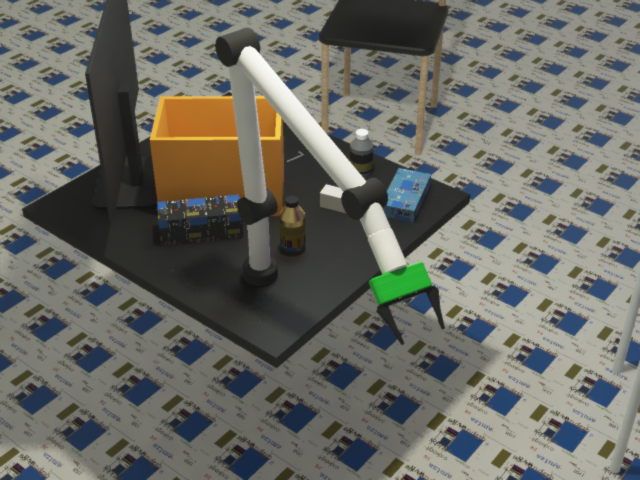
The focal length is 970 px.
Input: distance camera the monitor @ x=117, y=116
Answer in feet.
Output: about 7.5ft
Input: distance camera the box @ x=406, y=194
Answer in feet.
Output: about 7.8ft
Input: distance camera the bottle @ x=362, y=153
Answer in feet.
Output: about 8.0ft
Input: distance camera the spot at x=228, y=449
Answer in feet.
Output: about 8.7ft
